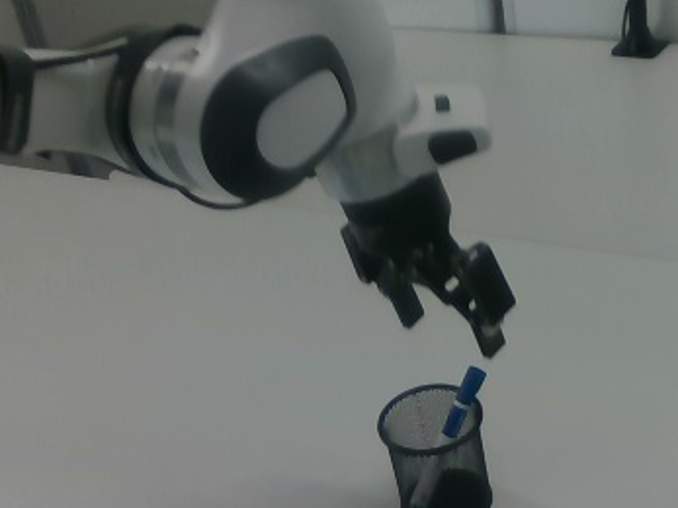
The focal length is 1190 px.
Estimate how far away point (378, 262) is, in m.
0.963
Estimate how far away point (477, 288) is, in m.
0.852
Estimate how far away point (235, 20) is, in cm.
71.2
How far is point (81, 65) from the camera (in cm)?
74.7
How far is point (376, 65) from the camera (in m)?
0.769
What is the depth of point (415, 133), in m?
0.796
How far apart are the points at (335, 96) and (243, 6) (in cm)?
7.6
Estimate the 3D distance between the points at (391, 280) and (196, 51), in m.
0.266
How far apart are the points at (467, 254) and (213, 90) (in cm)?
23.4
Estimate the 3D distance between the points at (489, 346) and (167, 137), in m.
0.309
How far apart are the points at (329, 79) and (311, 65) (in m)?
0.016
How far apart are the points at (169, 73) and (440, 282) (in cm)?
26.0
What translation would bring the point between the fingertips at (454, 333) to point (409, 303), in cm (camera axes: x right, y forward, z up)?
-3.7, 1.8, 2.3
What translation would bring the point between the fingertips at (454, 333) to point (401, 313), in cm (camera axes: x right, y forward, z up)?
-4.3, 1.4, 1.5
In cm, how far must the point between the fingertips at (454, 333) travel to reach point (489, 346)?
5.0
